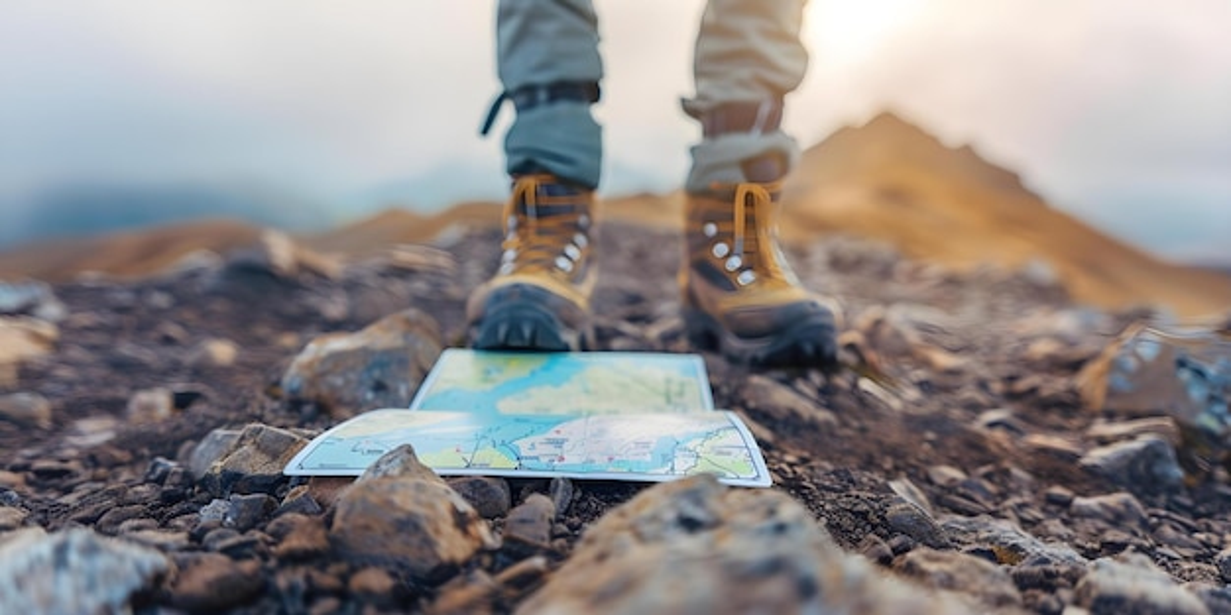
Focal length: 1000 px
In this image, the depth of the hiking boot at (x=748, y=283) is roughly 104.4 centimetres.
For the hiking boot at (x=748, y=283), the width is 12.0 centimetres.
